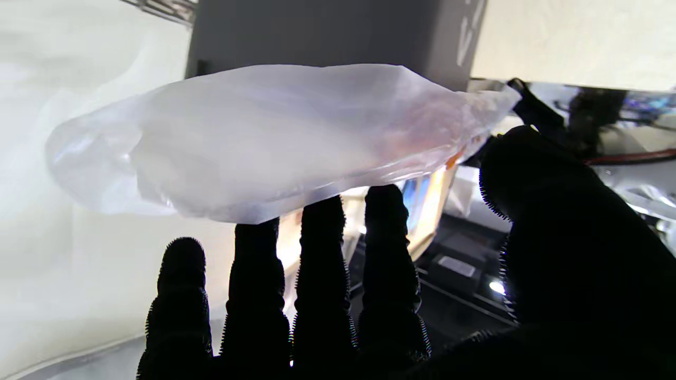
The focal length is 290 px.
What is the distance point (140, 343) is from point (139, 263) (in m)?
0.17

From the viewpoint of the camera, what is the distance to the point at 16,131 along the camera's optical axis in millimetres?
330

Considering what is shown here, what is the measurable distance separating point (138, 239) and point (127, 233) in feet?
0.07

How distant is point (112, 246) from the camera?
0.44m

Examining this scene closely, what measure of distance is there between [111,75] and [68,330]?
0.37 m

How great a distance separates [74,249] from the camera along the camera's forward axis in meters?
0.40

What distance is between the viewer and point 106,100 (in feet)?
1.35

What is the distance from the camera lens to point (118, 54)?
1.368ft

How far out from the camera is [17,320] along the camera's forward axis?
353 mm

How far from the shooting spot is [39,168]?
1.154 feet

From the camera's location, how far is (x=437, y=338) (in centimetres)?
324.1

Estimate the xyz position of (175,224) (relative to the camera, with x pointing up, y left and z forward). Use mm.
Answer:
(-60, 279, 524)

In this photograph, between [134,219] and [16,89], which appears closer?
[16,89]

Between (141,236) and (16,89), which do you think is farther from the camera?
(141,236)

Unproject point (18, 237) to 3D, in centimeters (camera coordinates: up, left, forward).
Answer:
(-5.6, 37.6, 34.2)

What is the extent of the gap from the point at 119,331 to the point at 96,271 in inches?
4.96

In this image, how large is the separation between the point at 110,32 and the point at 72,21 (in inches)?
1.77

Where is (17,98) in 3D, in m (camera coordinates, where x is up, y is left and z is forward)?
(0.108, 0.362, 0.328)

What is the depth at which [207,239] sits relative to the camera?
1.906 ft

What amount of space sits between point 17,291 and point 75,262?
6.4 cm
